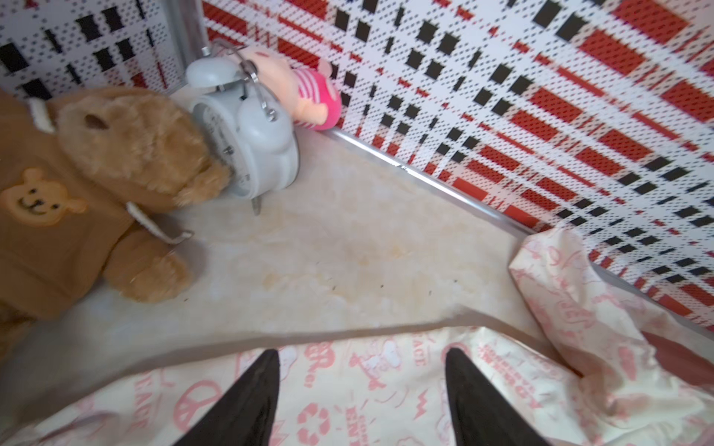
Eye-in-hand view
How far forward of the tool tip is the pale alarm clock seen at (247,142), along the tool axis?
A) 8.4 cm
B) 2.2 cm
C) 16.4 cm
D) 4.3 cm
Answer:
C) 16.4 cm
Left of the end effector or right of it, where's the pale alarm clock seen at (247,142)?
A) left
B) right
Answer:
A) left
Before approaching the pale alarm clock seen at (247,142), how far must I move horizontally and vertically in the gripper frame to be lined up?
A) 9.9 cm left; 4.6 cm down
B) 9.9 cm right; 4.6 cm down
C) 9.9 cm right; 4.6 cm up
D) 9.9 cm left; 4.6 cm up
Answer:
D) 9.9 cm left; 4.6 cm up
